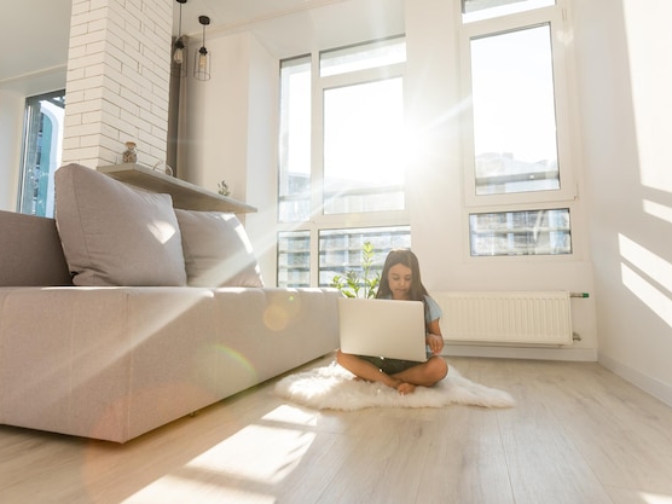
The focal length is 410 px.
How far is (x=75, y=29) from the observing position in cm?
263

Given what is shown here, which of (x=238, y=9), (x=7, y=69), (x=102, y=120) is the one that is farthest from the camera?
(x=7, y=69)

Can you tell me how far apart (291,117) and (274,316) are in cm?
280

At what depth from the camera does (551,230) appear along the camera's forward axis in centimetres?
304

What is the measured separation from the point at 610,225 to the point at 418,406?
5.67 ft

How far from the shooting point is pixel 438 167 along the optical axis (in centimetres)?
326

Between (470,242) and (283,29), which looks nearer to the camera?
(470,242)

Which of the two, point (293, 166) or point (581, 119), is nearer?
point (581, 119)

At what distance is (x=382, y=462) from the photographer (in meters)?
1.07

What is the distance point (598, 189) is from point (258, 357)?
7.77ft

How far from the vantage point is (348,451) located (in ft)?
3.76

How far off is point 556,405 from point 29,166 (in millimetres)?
5718

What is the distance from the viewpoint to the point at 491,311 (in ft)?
9.53

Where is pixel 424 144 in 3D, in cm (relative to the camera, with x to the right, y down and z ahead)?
(72, -87, 332)

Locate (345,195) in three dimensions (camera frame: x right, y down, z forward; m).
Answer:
(0.08, -0.54, 3.85)

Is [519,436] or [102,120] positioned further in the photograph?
[102,120]

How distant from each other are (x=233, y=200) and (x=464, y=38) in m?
2.32

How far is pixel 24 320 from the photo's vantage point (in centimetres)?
119

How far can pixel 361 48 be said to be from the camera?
160 inches

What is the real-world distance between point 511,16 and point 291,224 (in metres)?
2.54

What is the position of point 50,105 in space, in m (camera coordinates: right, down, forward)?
(-3.46, -1.77, 4.82)

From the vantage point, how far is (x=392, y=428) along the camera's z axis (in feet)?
4.40

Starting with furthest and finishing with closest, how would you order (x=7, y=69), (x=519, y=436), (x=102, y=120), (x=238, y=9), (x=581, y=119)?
(x=7, y=69) → (x=238, y=9) → (x=581, y=119) → (x=102, y=120) → (x=519, y=436)
